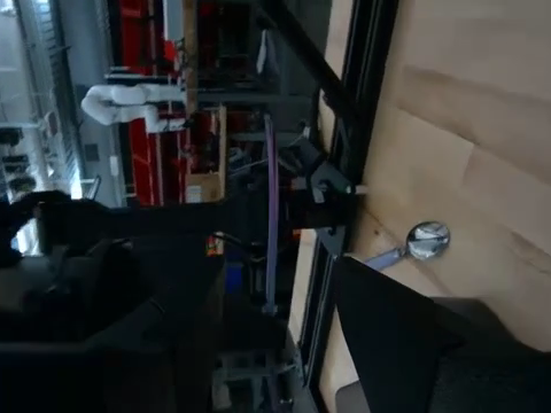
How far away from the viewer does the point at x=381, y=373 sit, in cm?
8
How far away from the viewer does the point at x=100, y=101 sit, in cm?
222
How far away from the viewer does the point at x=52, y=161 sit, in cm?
435
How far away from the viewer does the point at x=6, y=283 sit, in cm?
13
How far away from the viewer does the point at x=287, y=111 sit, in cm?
322
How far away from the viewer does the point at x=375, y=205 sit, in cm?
47
